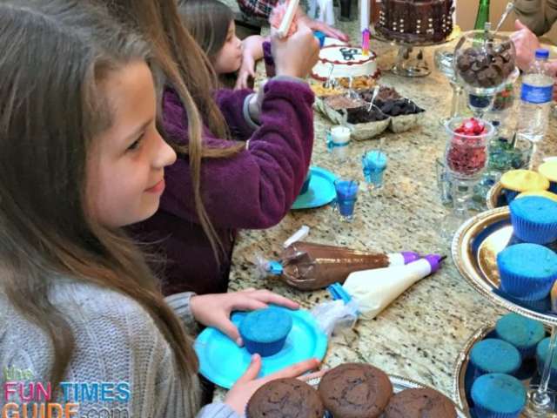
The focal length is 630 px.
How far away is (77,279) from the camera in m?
0.72

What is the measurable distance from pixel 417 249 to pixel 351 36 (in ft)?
4.90

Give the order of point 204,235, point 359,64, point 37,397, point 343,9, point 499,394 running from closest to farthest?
point 37,397
point 499,394
point 204,235
point 359,64
point 343,9

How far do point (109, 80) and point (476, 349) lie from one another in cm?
65

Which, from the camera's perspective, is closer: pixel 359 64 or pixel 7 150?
pixel 7 150

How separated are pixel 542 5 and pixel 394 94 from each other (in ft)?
3.61

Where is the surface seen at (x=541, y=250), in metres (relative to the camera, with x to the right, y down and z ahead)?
(0.35, 0.06, 0.84)

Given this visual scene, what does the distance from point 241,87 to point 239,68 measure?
0.40 ft

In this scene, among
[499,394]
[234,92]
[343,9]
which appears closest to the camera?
[499,394]

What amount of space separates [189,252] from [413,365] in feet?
1.57

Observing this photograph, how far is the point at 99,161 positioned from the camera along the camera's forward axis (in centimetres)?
74

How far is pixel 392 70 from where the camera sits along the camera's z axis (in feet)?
6.98

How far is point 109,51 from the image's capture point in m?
0.73

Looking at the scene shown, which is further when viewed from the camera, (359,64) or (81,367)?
(359,64)

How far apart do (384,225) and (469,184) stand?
19 cm

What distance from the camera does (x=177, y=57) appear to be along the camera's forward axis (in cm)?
116

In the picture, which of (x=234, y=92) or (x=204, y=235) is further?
(x=234, y=92)

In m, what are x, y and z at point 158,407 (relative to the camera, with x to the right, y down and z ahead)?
(-0.15, 0.25, 0.81)

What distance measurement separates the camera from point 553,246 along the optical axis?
2.89 ft

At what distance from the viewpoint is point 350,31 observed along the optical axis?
8.45 ft

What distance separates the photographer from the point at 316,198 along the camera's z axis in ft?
4.57

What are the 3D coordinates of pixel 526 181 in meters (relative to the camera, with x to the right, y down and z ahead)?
(0.46, -0.05, 1.16)

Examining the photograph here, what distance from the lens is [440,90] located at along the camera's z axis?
1961 mm
